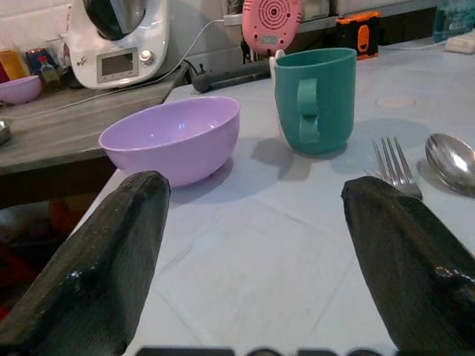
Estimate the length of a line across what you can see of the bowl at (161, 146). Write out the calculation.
Physical size ~ 11.9 cm
Edge pixels: (110, 158), (238, 130)
Apparent size = sqrt((238 - 110)**2 + (158 - 130)**2) = 131 px
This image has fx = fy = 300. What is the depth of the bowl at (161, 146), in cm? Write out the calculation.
Distance = focal length * physical size / apparent size = 300 * 11.9 / 131 = 27.3 cm
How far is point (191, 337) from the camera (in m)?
0.167
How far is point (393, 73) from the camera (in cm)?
52.3
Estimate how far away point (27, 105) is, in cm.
92.1
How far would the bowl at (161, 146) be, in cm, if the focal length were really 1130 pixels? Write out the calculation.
Distance = focal length * physical size / apparent size = 1130 * 11.9 / 131 = 102.6 cm
